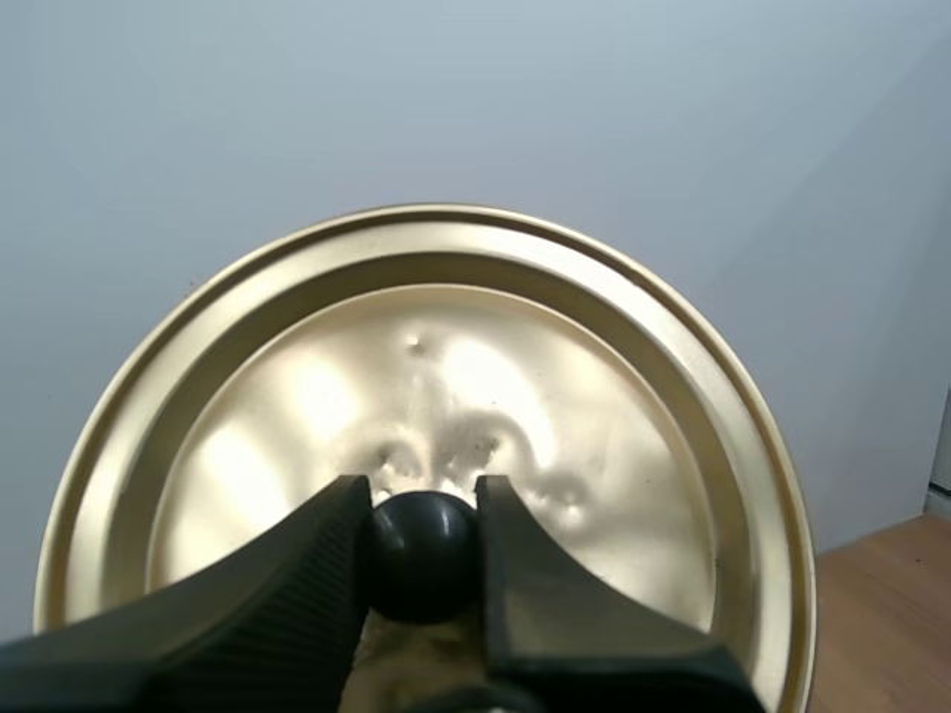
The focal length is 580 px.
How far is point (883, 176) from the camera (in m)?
0.543
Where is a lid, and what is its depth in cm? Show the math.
Location: (413, 348)
Edges: (101, 401), (793, 477)
Apparent size = √((793 - 101)² + (477 - 401)²) = 696 px
Actual size ≈ 16.7 cm
Distance from the camera = focal length × actual size / apparent size = 580 × 16.7 / 696 = 13.9 cm
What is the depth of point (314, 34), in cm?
35.0
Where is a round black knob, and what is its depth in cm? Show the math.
Location: (421, 535)
Edges: (419, 492), (419, 623)
Apparent size = 623 - 492 = 131 px
Actual size ≈ 2.5 cm
Distance from the camera = focal length × actual size / apparent size = 580 × 2.5 / 131 = 11.1 cm
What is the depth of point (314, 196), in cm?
38.2
